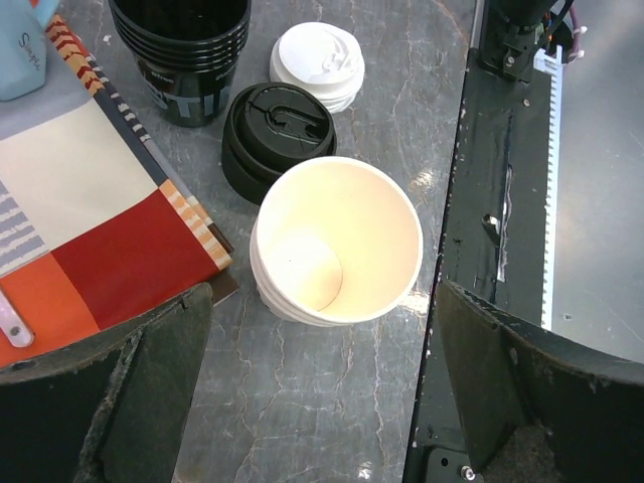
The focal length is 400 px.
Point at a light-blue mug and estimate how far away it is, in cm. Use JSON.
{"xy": [23, 22], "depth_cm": 27.0}
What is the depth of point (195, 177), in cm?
34.1
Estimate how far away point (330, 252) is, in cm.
27.7
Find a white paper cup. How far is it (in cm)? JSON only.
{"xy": [336, 240], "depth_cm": 27.1}
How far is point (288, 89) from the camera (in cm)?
31.2
